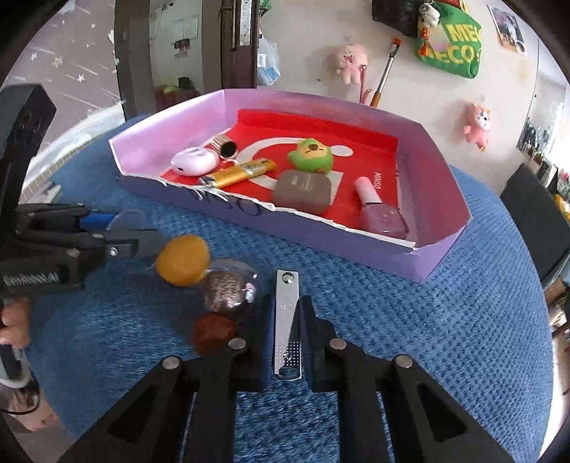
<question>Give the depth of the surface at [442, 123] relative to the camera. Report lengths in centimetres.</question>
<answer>78.3</answer>
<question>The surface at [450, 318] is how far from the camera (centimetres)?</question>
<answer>12.2</answer>
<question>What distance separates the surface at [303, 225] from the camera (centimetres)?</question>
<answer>13.4</answer>
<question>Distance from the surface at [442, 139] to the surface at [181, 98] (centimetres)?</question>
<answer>420.3</answer>
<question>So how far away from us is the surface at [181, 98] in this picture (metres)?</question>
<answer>3.053</answer>
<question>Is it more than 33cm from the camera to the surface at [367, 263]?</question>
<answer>nope</answer>
